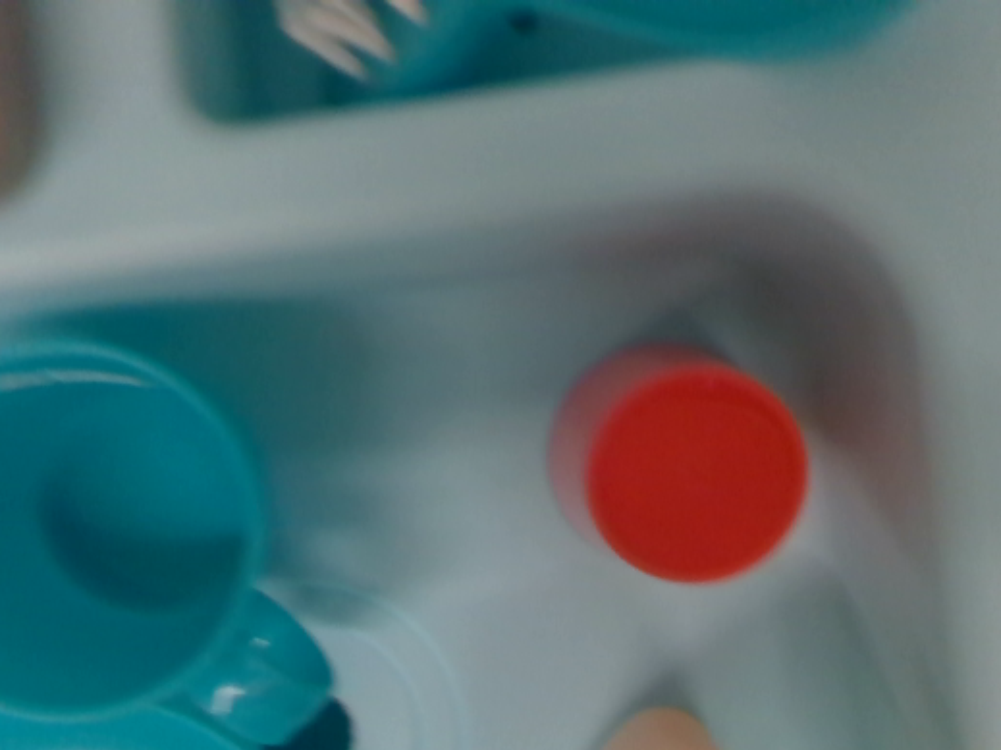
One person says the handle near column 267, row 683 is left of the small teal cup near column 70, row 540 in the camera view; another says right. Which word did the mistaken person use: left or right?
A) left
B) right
A)

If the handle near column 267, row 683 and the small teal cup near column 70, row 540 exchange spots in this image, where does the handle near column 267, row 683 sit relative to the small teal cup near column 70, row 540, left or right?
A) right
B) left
B)

